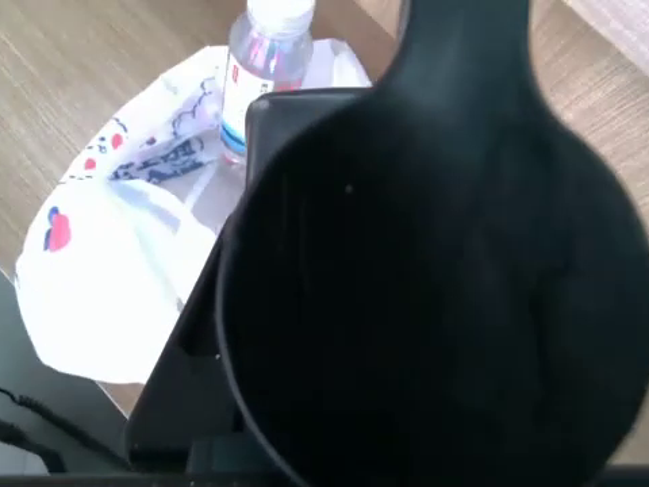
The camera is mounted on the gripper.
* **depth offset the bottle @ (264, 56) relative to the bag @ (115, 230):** 46 mm
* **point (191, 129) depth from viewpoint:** 366 mm
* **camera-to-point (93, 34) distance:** 410 mm
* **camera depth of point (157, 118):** 354 mm
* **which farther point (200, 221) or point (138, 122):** Point (138, 122)
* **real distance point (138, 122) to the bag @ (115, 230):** 122 mm
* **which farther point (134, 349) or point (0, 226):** Point (0, 226)
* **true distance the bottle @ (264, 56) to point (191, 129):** 96 mm
